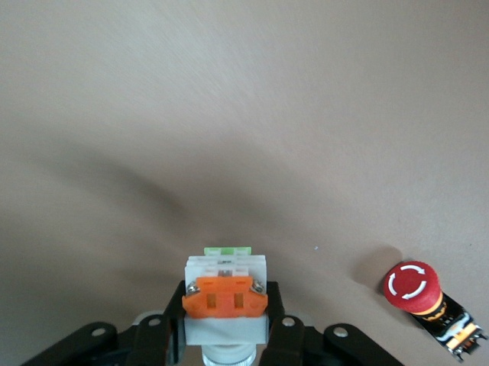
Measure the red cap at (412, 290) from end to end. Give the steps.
True size: about 3.6 cm
Edge pixels: (412, 261), (412, 313)
Apparent size = 313 - 261 = 52 px
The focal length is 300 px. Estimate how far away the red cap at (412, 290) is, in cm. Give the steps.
Distance = focal length * true size / apparent size = 300 * 3.6 / 52 = 20.8 cm
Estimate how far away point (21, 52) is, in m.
0.161
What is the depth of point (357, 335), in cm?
10.7
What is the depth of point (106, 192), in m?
0.185
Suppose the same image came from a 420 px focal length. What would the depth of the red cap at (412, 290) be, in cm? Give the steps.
Distance = focal length * true size / apparent size = 420 * 3.6 / 52 = 29.1 cm
